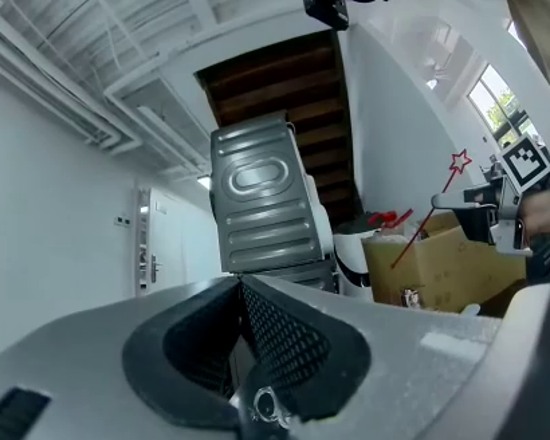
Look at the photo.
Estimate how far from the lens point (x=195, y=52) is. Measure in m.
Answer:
1.054
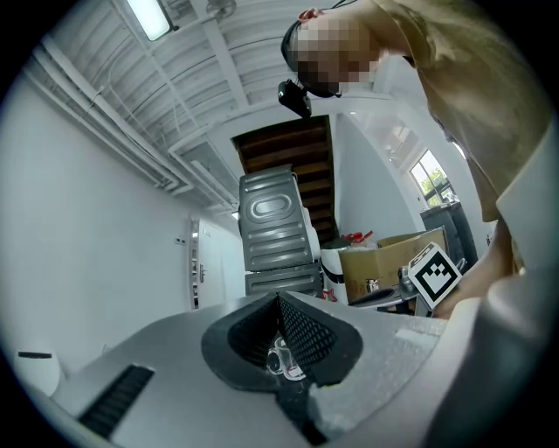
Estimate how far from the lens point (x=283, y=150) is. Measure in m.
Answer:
1.663
